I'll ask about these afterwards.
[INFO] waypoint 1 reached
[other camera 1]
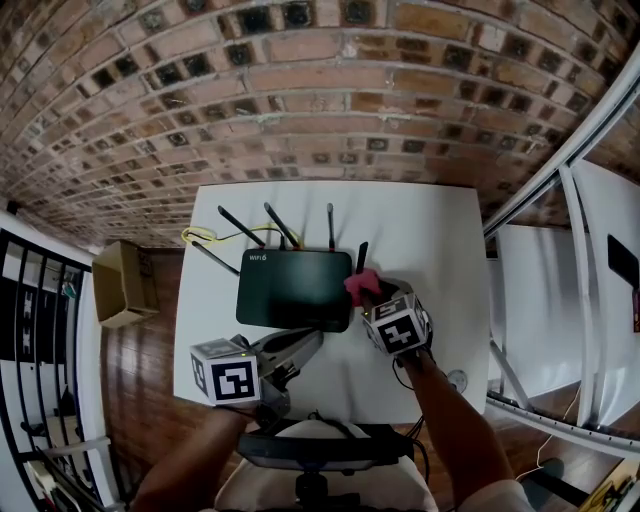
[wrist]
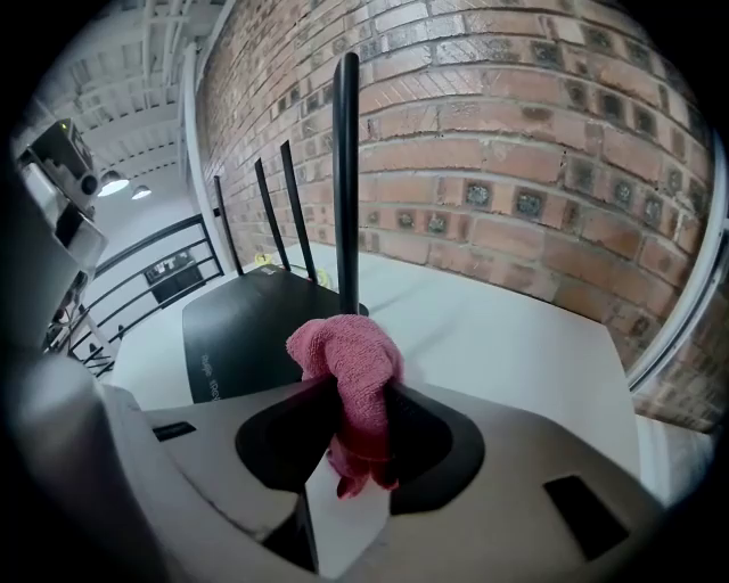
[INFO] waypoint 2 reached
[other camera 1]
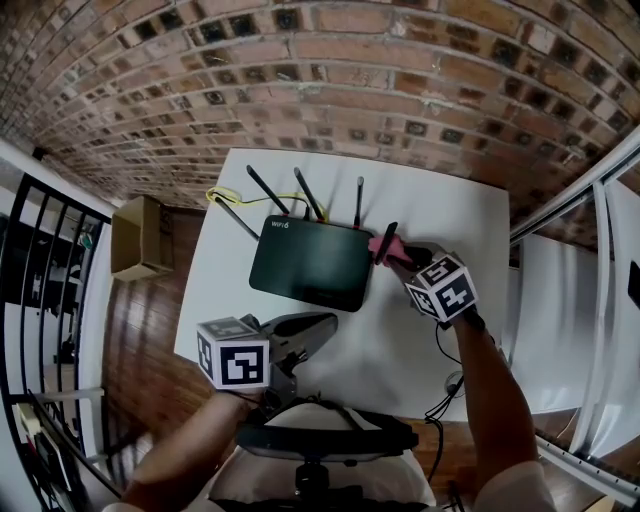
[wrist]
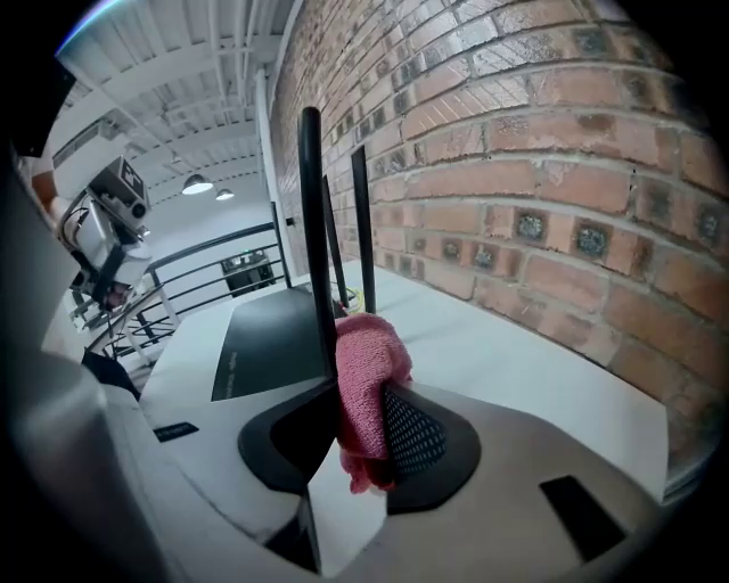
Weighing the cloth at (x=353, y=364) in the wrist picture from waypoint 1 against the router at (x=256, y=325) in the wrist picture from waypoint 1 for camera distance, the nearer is the cloth.
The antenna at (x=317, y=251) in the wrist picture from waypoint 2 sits 0.078m from the camera.
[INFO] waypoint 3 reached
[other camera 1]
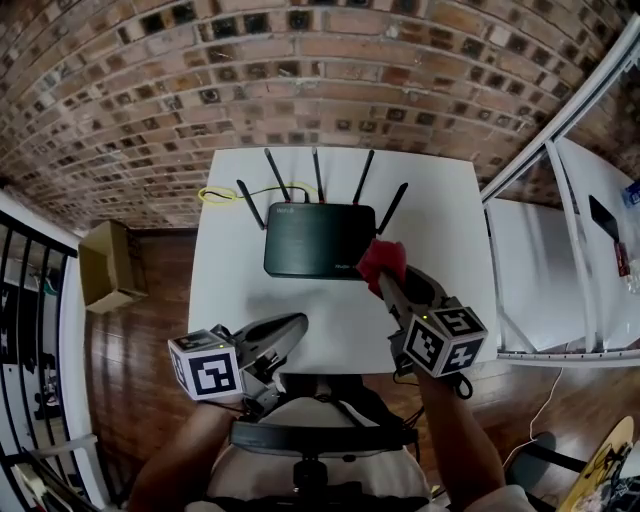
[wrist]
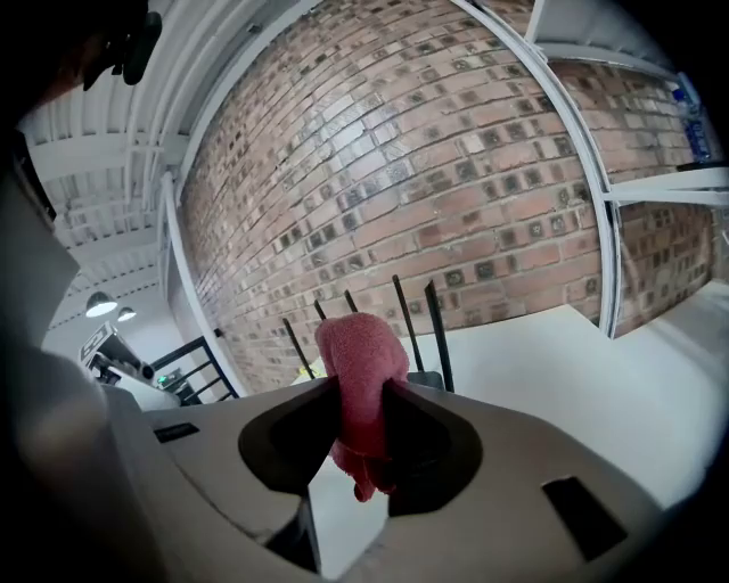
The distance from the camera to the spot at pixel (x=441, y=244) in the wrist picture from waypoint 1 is 0.309m.
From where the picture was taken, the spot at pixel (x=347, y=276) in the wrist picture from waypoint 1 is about 0.090m away.
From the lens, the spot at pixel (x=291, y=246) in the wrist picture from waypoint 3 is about 0.634m away.
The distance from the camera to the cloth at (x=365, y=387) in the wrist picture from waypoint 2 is 0.089m.
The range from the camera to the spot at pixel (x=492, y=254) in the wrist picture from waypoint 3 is 0.369m.
